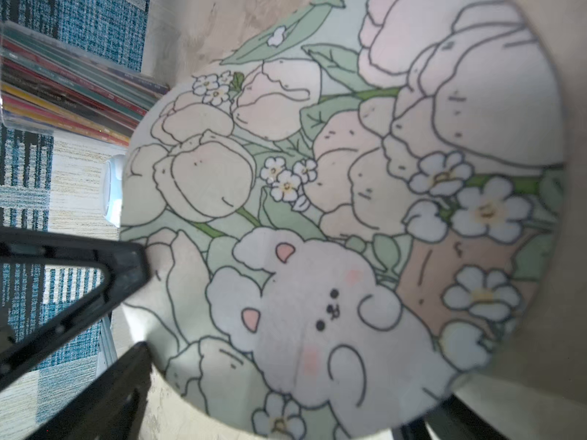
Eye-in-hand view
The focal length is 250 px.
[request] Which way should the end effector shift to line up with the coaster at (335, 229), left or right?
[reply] right
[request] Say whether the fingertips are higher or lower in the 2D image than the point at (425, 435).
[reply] higher
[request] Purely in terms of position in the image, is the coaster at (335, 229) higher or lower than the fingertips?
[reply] higher
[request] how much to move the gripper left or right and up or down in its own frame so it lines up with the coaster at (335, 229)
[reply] right 2.5 cm; up 4.4 cm
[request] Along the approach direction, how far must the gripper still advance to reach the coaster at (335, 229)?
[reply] 1.7 cm
